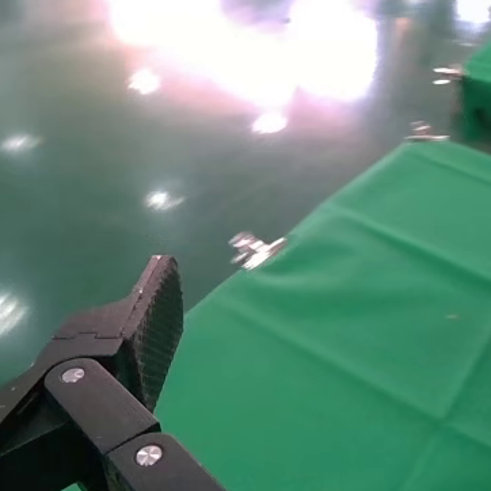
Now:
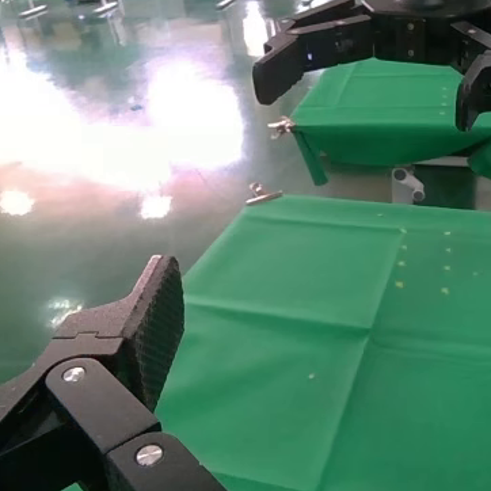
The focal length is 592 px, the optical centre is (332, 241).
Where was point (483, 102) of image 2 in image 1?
moved
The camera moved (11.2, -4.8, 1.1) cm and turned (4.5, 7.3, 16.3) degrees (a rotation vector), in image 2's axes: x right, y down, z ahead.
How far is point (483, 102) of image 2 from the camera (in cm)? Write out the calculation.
In image 1: it moved, so can't triangulate
Estimated depth ≈ 27.7 cm
